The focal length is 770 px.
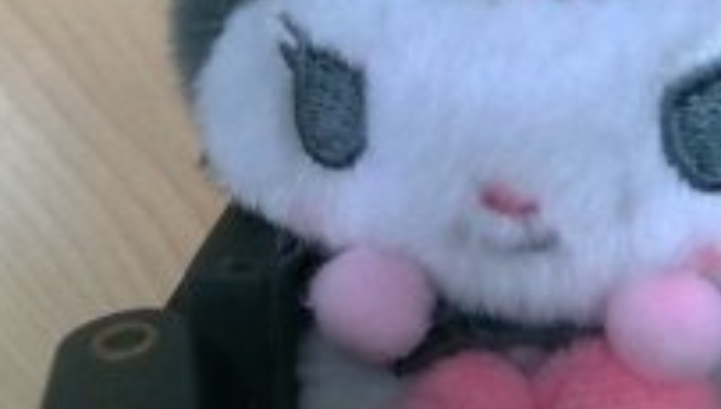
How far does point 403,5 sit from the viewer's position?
65 millimetres

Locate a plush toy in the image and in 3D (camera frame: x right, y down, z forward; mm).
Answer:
(534, 101), at (15, -9, 64)

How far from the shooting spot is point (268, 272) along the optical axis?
0.07m

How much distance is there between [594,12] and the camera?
2.41 inches

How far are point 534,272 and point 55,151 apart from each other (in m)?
0.26

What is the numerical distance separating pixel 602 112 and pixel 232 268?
38 millimetres

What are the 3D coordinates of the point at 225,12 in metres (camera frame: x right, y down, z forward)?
(-0.012, -0.018, 0.072)

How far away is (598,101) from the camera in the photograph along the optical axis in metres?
0.06

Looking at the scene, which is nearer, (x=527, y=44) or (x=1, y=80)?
(x=527, y=44)

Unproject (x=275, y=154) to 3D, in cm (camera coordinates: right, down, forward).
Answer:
(-0.8, -0.5, 7.5)

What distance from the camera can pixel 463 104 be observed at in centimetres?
6.5

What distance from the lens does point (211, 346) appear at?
0.255ft

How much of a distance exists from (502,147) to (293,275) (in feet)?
0.08

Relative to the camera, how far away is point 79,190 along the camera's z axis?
292mm

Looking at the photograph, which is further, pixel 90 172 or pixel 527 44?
pixel 90 172

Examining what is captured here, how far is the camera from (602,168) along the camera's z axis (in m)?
0.07
